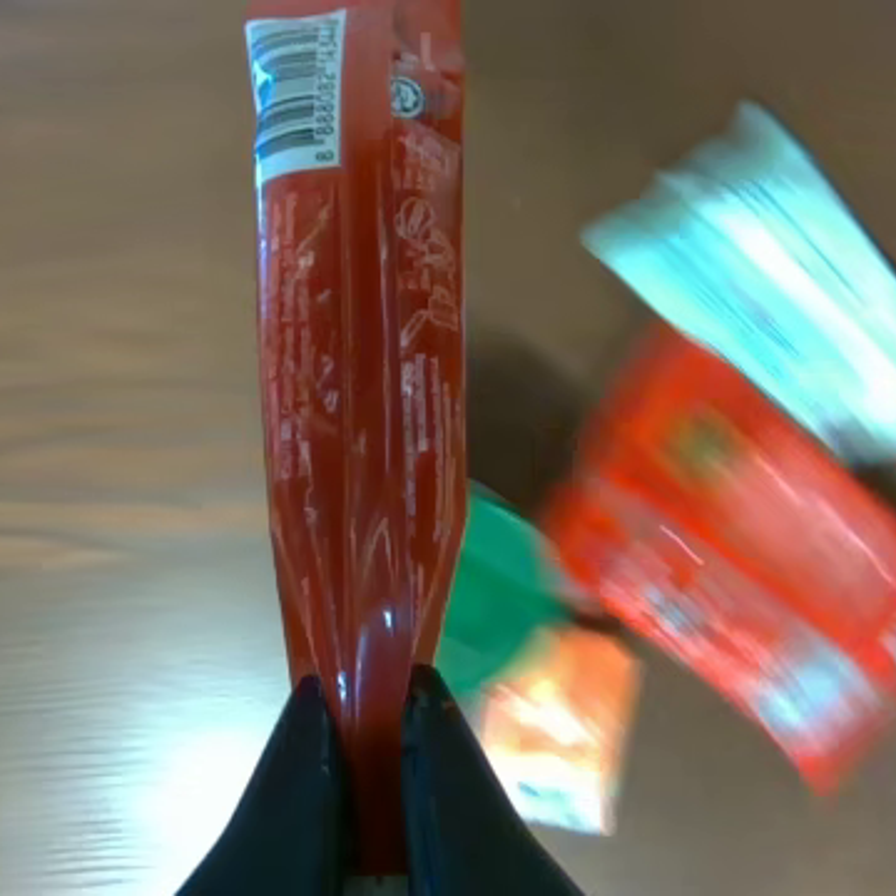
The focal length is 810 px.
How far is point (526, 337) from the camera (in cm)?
33.5
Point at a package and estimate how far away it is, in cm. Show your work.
Location: (728, 538)
Opposite edges: (677, 656), (838, 466)
Apparent span = √((838 - 677)² + (656 - 466)²) = 249 px
Real span ≈ 9.4 cm
Depth = focal length · real span / apparent span = 810 · 9.4 / 249 = 30.6 cm
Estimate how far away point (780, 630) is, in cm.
29.8
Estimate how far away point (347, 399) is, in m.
0.088
